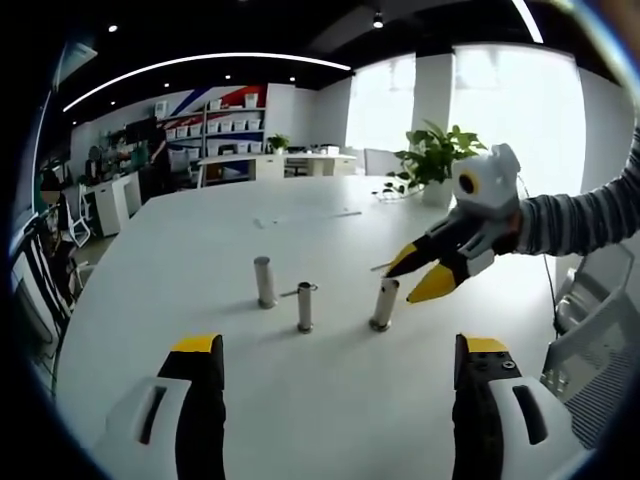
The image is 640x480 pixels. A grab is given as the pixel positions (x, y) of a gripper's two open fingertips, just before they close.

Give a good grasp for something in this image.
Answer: [[365, 300], [404, 305]]

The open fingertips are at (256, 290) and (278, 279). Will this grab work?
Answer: Yes

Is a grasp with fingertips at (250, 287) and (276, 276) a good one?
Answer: Yes

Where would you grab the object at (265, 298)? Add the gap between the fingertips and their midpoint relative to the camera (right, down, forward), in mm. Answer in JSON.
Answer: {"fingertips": [[248, 283], [282, 280]], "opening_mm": 42, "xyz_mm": [-84, 45, 244]}

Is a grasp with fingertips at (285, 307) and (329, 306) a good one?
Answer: Yes

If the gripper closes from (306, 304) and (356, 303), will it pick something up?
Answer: No

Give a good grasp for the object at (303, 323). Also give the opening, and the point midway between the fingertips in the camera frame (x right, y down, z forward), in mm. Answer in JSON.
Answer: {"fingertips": [[291, 297], [317, 320]], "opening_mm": 44, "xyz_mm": [-32, 67, 214]}

